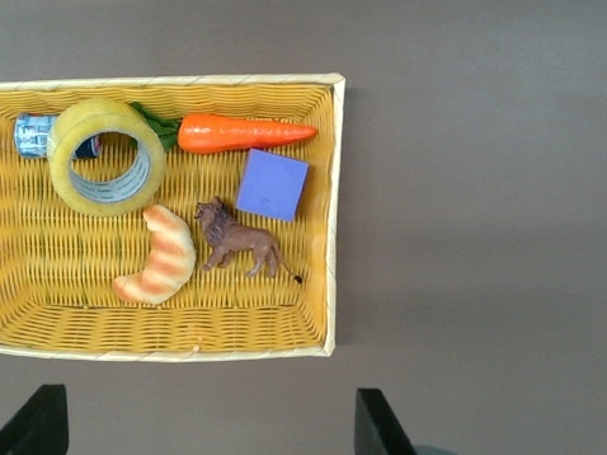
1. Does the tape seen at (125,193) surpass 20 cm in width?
no
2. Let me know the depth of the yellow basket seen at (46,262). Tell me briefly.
The yellow basket seen at (46,262) sits about 57.1 cm away.
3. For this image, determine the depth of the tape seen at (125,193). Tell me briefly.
The tape seen at (125,193) sits about 51.4 cm away.
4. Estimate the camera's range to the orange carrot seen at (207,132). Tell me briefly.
Roughly 51.2 cm.
